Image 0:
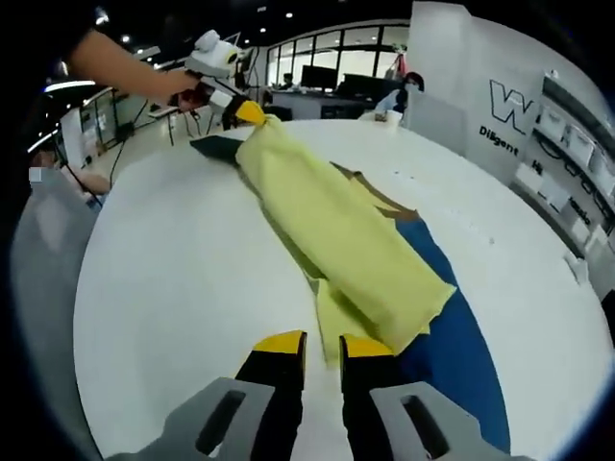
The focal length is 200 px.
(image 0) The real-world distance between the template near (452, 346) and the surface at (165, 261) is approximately 28.9 centimetres.
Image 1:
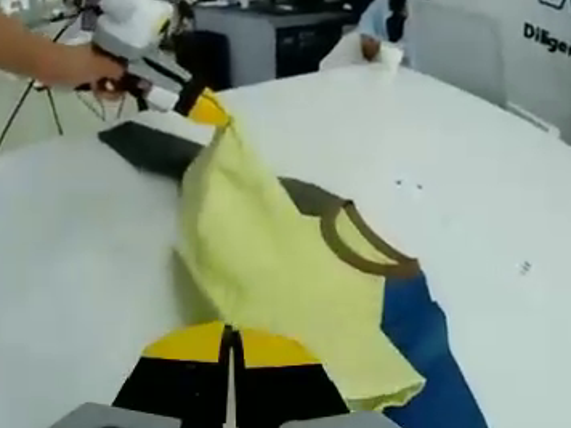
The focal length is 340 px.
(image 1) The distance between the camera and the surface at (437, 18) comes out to 98.3 centimetres.
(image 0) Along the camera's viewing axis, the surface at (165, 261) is 16.9 centimetres out.
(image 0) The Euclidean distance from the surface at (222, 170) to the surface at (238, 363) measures 31.3 centimetres.
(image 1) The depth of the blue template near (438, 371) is 26.5 centimetres.
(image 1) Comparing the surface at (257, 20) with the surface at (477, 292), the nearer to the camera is the surface at (477, 292).
